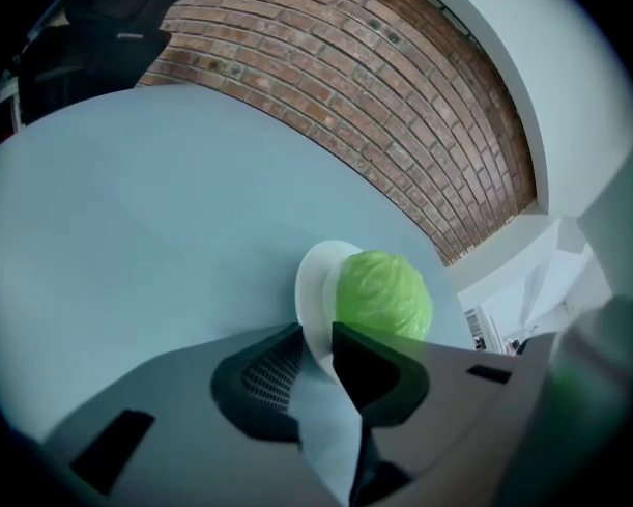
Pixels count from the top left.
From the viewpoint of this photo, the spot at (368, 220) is 12.7 in away.
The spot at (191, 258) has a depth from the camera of 3.8 in.
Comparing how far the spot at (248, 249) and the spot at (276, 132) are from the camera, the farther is the spot at (276, 132).
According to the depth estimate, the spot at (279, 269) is 5.5 in from the camera.
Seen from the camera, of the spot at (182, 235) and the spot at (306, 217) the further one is the spot at (306, 217).
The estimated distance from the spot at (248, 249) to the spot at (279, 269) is 1.3 in.
